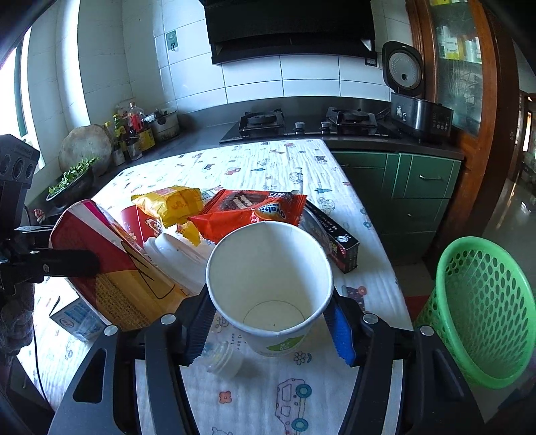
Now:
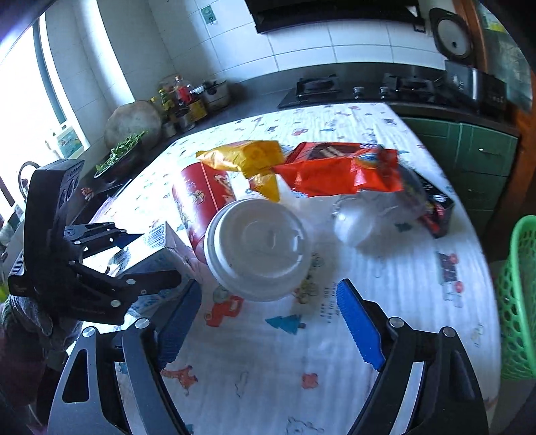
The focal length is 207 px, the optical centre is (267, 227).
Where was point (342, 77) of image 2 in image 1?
[288, 111]
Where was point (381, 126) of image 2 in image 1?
[311, 164]
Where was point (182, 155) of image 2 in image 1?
[126, 188]
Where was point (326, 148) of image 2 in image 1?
[239, 197]
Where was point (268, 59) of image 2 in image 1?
[219, 91]
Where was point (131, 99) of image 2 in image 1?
[87, 122]
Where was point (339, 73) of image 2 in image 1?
[285, 107]
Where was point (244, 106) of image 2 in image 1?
[190, 138]
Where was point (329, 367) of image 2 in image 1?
[239, 386]
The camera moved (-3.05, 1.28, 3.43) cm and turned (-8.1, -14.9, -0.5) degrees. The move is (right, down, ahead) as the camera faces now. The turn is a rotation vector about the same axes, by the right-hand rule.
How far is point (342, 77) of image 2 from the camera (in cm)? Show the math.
Match in image 1: (288, 111)
Lens distortion: too large to triangulate
Depth ≈ 83.9 cm
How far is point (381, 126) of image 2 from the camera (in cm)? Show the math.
Match in image 1: (311, 164)
Lens distortion: too large to triangulate
Depth ≈ 35.0 cm
